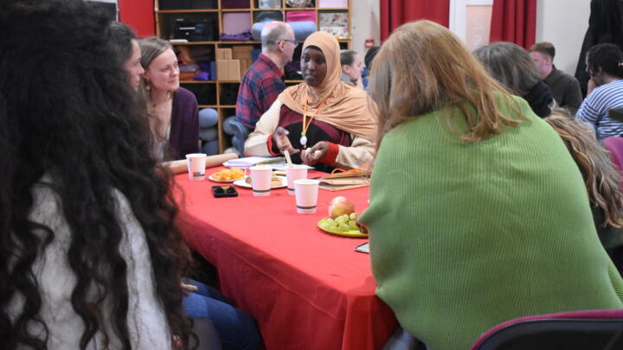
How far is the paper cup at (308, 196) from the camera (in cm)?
190.3
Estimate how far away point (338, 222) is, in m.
1.673
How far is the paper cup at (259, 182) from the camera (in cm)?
219.7
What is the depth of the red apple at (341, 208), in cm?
174.7
